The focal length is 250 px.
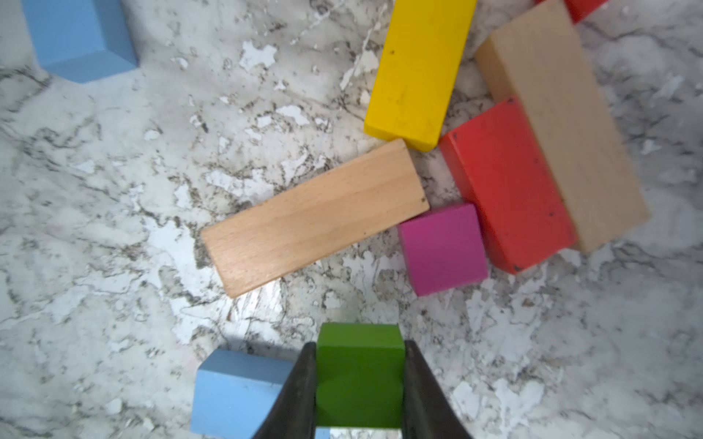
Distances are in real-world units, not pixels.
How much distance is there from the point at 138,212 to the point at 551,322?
200mm

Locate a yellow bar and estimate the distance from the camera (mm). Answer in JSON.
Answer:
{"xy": [416, 68], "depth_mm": 94}

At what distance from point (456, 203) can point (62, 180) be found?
17.9cm

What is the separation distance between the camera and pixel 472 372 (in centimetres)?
11.9

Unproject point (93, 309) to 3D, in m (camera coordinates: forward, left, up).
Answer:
(0.119, 0.125, -0.041)

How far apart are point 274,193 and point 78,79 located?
96mm

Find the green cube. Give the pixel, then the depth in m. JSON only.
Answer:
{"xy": [359, 376], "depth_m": 0.083}

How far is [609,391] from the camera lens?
0.391 ft

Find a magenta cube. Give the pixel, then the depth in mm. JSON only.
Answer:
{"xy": [443, 249], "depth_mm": 99}

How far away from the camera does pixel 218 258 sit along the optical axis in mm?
101

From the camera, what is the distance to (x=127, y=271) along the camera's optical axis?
0.385 ft

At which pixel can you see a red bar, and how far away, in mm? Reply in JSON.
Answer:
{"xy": [510, 182], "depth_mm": 97}

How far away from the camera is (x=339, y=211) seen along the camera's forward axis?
0.325 ft

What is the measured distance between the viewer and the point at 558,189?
9.7 cm

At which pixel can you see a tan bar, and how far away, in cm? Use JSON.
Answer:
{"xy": [316, 218], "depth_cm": 9.9}

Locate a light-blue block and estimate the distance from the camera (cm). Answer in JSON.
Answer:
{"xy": [240, 388], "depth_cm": 10.5}

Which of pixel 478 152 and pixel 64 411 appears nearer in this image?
pixel 478 152

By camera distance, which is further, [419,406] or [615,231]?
[615,231]

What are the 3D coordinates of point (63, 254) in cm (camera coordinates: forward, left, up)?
(11.7, 13.7, -1.6)

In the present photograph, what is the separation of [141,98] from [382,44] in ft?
0.360

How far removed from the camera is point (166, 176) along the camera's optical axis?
0.113 metres

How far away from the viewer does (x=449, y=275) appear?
0.101 metres
